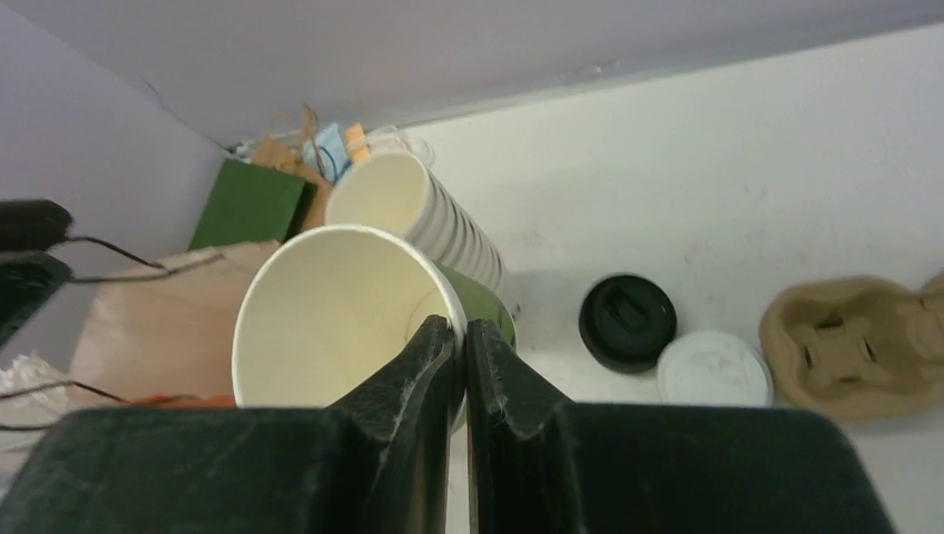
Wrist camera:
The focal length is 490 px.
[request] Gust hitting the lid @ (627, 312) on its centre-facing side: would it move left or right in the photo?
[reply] right
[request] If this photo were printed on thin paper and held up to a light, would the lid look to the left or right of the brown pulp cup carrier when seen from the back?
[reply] right
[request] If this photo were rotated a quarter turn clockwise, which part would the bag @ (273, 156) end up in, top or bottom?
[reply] top
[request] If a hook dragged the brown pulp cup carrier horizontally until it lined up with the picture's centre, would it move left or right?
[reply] left
